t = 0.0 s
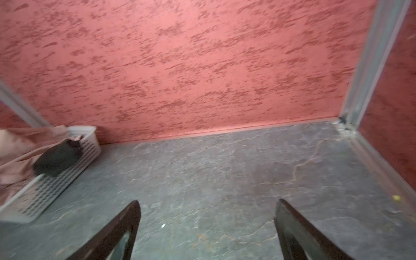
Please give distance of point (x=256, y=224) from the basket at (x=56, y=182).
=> About 62.7 cm
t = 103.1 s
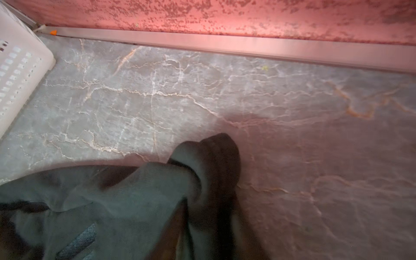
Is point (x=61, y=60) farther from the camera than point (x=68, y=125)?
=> Yes
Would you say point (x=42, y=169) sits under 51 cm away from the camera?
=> Yes
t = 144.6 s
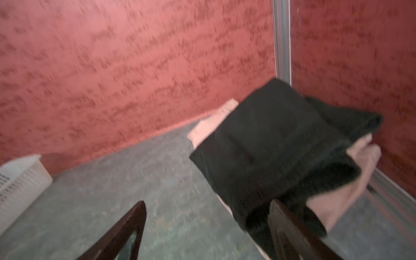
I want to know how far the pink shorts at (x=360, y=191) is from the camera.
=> About 22.4 cm
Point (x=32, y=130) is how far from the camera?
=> About 53.6 cm
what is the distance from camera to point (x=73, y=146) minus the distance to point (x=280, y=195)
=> About 40.2 cm
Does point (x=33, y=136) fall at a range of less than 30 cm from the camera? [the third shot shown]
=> No
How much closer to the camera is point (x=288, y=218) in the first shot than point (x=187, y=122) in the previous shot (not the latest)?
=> 6.5 cm
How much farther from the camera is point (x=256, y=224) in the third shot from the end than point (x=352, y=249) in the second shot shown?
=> 20.6 cm
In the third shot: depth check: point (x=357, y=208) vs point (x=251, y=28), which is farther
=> Point (x=251, y=28)
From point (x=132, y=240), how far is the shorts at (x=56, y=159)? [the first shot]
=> About 54.5 cm
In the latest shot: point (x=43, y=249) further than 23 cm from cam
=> Yes
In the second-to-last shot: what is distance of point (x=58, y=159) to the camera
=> About 19.9 cm
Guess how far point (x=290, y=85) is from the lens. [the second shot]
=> About 12.0 cm
